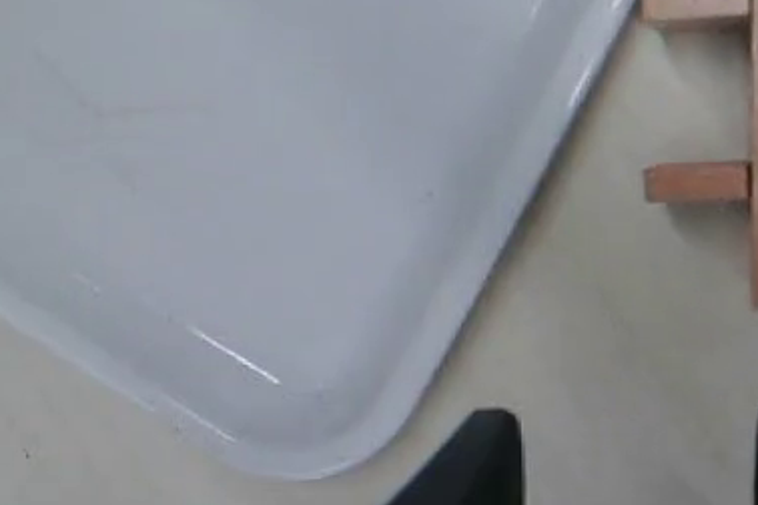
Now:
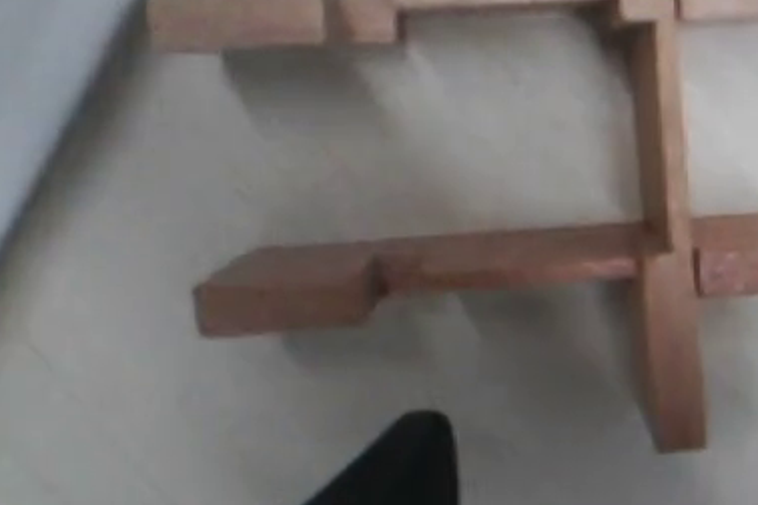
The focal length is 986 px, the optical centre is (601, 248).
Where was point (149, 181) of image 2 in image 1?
[620, 116]
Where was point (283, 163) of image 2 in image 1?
[706, 105]
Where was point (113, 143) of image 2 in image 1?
[601, 91]
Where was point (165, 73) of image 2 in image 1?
[636, 45]
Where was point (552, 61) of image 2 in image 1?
out of view
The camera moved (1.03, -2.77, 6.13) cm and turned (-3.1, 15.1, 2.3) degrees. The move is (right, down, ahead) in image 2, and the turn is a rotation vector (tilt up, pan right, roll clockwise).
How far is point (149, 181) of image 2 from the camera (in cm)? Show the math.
Same point in image 1: (620, 116)
Lens distortion: small
With the camera's turn undone = (620, 116) rotated by (3.1, -15.1, -2.3) degrees = (347, 61)
Shift in x = 347 - 149 = 198 px
Pixels from centre = 347 - 601 = -254 px
Depth = (focal length * move right - pixels from centre * move ahead) / shift = (986 * 1.03 - (-254) * 6.13) / 198 = (1015.58 - (-1557.02)) / 198 = 2572.6 / 198 = 13.0 cm
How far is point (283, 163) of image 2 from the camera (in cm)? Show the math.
Same point in image 1: (706, 105)
Lens distortion: small
With the camera's turn undone = (706, 105) rotated by (3.1, -15.1, -2.3) degrees = (437, 50)
Shift in x = 437 - 283 = 154 px
Pixels from centre = 437 - 601 = -164 px
Depth = (focal length * move right - pixels from centre * move ahead) / shift = (986 * 1.03 - (-164) * 6.13) / 154 = (1015.58 - (-1005.32)) / 154 = 2020.9 / 154 = 13.1 cm
